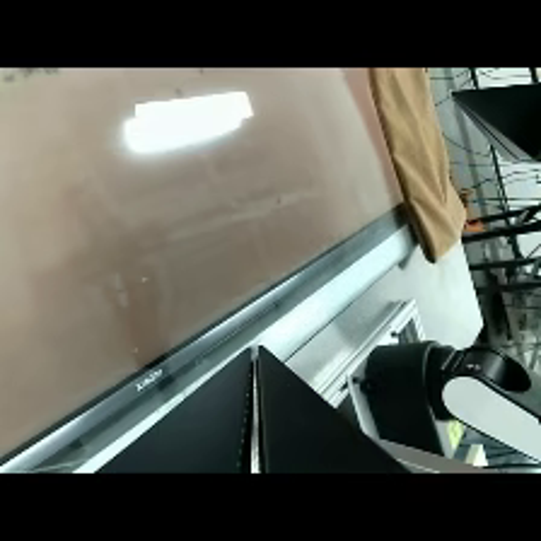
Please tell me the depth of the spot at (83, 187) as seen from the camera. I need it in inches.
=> 16.0 inches
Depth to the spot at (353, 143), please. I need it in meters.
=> 0.795 meters
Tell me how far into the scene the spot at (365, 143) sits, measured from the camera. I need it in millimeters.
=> 825 millimeters
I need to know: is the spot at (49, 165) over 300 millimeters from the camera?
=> Yes
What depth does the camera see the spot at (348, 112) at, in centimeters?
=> 79.3 centimeters
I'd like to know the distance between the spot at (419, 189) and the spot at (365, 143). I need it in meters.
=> 0.134 meters
